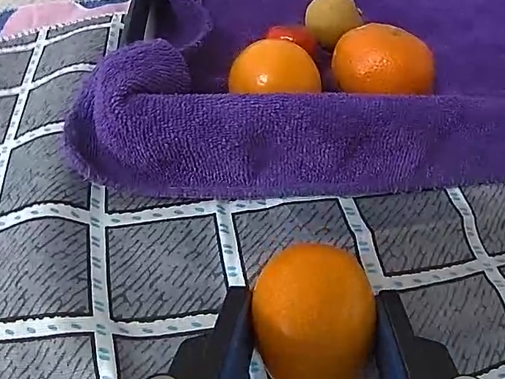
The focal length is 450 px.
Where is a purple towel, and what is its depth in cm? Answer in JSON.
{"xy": [155, 123], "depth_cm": 12.3}
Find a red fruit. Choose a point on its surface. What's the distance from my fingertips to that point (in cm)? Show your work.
Where the fingertips would meet: pixel (311, 305), depth ≈ 13.1 cm
Red fruit: pixel (302, 30), depth ≈ 17.7 cm
Forward = object depth - fingertip depth = 17.7 - 13.1 = 4.6 cm
Right of the fingertips ≈ -0.4 cm
Down from the fingertips ≈ -9.9 cm
Total distance = √(forward² + right² + down²) = √(4.6² + (-0.4)² + (-9.9)²) = 10.9 cm
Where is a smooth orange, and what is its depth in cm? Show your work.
Location: (269, 63)
Opposite edges: (231, 66), (314, 65)
Size in pixels = √((314 - 231)² + (66 - 65)²) = 83 px
Real size ≈ 2.9 cm
Depth = focal length × real size / size in pixels = 450 × 2.9 / 83 = 15.7 cm
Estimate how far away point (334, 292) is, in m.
0.102
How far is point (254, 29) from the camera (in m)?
0.210
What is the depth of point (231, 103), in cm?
12.5
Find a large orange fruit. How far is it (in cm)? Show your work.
Location: (313, 315)
Opposite edges: (252, 326), (374, 326)
Size in pixels = 374 - 252 = 122 px
Real size ≈ 2.9 cm
Depth = focal length × real size / size in pixels = 450 × 2.9 / 122 = 10.7 cm
